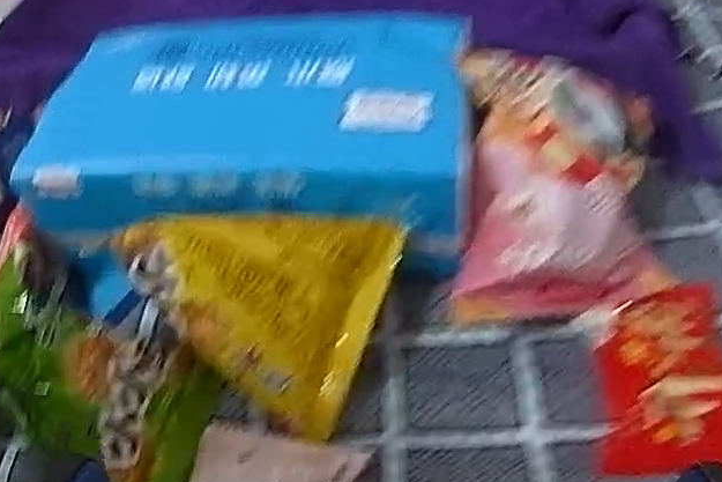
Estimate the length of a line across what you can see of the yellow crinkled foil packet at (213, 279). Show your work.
Actual span ≈ 8.1 cm
Opposite edges: (115, 242), (368, 338)
Span in pixels = √((368 − 115)² + (338 − 242)²) = 271 px
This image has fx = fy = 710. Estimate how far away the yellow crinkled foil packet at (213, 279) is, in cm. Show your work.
Distance from the camera = focal length × actual span ÷ span in pixels = 710 × 8.1 ÷ 271 = 21.2 cm
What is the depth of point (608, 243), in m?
0.218
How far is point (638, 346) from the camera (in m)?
0.203
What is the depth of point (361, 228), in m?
0.221
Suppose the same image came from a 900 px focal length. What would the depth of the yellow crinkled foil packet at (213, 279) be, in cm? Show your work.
Distance from the camera = focal length × actual span ÷ span in pixels = 900 × 8.1 ÷ 271 = 26.9 cm
